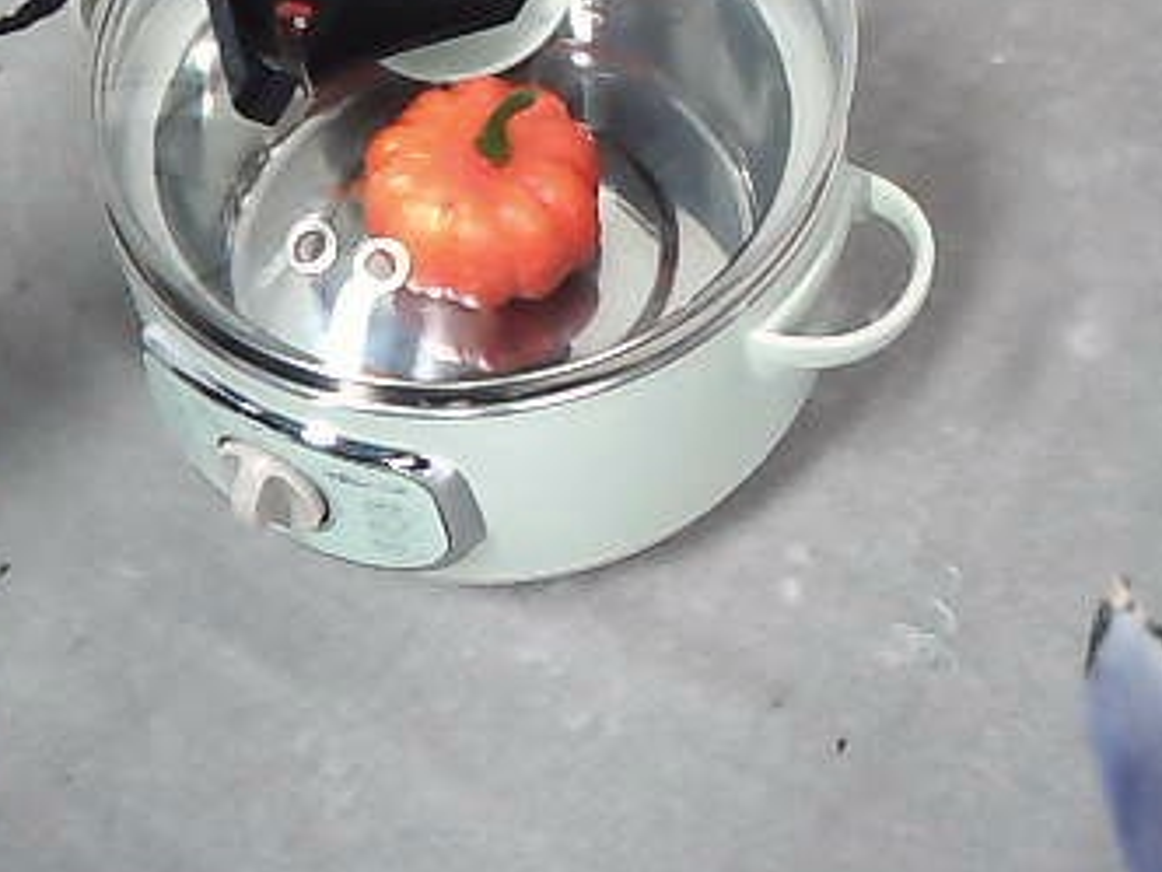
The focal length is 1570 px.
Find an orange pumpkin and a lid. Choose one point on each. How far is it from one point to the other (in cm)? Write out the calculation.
Orange pumpkin: at (481, 183), depth ≈ 51.0 cm
Lid: at (698, 47), depth ≈ 54.1 cm
Offset across the image ≈ 8.9 cm
Depth offset = 54.1 - 51.0 = 3.1 cm
Distance = sqrt(offset across the image^2 + depth offset^2) = sqrt(8.9^2 + 3.1^2) = 9.4 cm
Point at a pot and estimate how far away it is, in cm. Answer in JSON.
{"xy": [393, 428], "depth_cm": 44.6}
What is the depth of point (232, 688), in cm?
53.7
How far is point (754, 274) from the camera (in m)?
0.450
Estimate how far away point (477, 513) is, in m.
0.476
